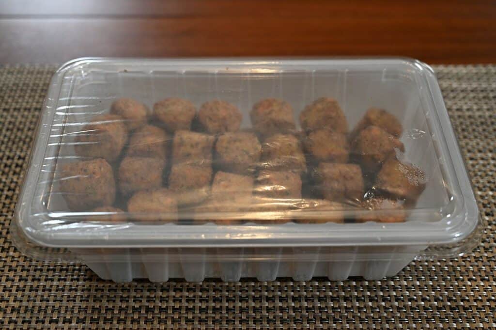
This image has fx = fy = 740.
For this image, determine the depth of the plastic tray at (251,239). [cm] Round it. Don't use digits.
Thirty-five centimetres

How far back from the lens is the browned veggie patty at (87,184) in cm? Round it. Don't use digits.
Thirty-seven centimetres

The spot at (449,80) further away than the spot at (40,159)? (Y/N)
Y

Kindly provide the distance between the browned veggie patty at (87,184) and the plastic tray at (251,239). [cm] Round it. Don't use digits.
Nine centimetres

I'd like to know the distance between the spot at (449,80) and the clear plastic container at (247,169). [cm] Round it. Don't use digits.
Nineteen centimetres

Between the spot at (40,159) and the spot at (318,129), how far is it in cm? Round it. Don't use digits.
Fifteen centimetres

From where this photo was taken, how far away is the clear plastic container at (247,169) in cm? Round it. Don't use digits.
Thirty-eight centimetres

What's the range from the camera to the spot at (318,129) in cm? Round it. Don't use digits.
Forty centimetres

